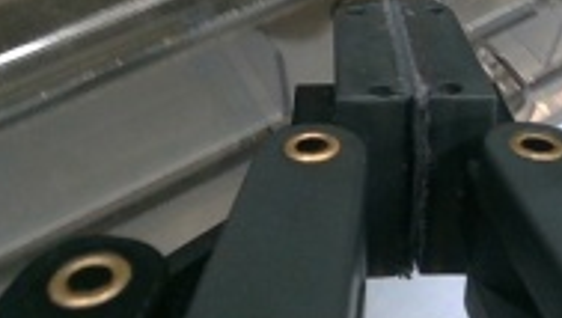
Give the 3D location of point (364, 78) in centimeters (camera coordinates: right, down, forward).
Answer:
(1.2, -1.1, 8.8)

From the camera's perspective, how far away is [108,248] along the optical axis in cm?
7.0

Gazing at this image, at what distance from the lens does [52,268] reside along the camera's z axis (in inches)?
2.67

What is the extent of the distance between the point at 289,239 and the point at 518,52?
9.9 cm

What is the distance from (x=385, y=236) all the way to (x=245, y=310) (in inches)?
1.49

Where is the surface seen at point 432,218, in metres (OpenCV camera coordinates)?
(0.021, 0.008, 0.089)

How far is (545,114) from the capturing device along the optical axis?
178 mm

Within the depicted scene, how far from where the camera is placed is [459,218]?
88mm

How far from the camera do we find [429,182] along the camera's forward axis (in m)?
0.087

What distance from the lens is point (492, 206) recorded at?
2.99 inches

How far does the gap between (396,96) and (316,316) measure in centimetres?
3.7

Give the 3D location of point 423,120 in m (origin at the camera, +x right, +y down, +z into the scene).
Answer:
(0.019, -0.005, 0.083)

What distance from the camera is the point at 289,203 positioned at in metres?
0.070

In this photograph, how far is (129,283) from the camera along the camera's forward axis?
0.215ft

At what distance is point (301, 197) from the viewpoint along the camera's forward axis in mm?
70
